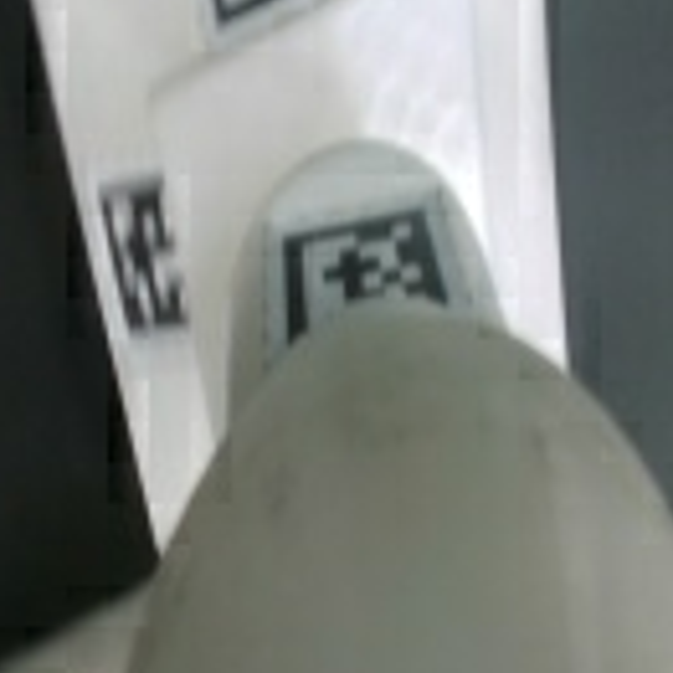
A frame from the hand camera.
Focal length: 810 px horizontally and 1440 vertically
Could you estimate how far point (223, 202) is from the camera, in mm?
184mm

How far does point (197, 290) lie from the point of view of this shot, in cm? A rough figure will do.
19cm

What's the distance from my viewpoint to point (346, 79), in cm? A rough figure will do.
18cm

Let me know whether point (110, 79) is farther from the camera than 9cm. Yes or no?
yes

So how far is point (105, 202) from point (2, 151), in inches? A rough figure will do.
1in

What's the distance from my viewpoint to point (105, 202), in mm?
193mm

